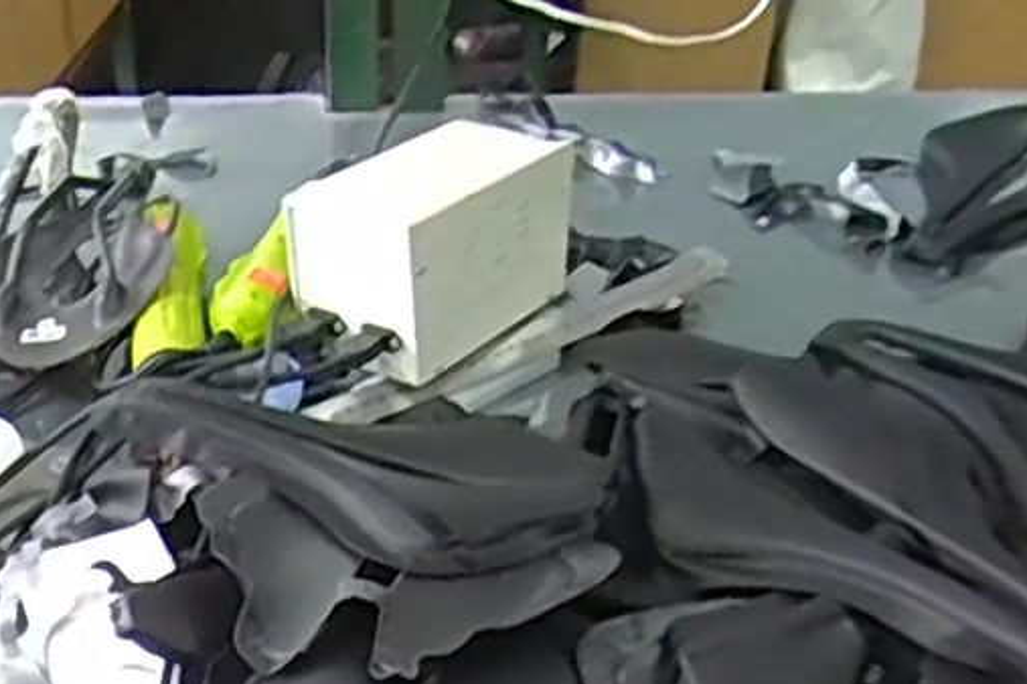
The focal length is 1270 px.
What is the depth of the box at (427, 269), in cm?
70.8
